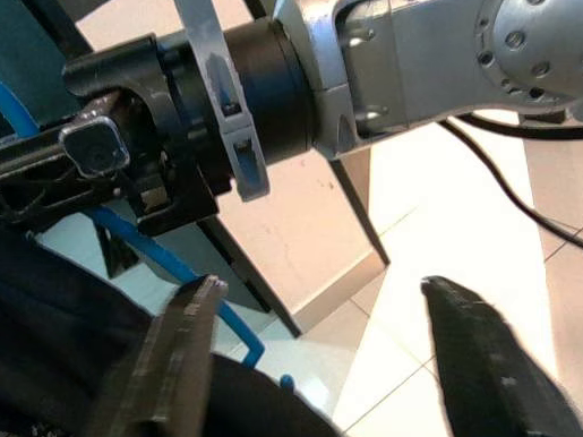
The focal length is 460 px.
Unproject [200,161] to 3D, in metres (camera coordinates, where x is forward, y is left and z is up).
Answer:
(0.163, 0.032, 0.020)

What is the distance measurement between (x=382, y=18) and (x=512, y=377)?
0.408 ft

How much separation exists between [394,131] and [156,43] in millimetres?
92

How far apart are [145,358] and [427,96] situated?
137 mm

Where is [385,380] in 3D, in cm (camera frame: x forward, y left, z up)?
(104.9, -21.7, -37.6)

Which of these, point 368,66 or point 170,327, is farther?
point 368,66

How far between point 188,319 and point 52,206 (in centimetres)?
9.8

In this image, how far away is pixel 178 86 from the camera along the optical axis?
15.5 cm

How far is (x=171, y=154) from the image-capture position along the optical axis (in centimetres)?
15.8

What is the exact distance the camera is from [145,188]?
0.162 m

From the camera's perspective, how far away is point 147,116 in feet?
0.512

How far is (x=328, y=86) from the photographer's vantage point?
0.161m

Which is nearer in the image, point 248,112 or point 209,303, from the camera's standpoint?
point 209,303

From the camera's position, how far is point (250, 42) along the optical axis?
166mm

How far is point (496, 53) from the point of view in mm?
156

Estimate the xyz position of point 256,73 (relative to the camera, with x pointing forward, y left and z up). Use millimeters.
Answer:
(163, 13, 51)

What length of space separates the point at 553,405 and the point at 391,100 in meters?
0.124

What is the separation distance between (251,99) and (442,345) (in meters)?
0.107

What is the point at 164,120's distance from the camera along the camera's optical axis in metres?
0.152

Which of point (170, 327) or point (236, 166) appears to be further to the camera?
point (236, 166)

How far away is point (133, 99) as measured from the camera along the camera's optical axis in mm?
154
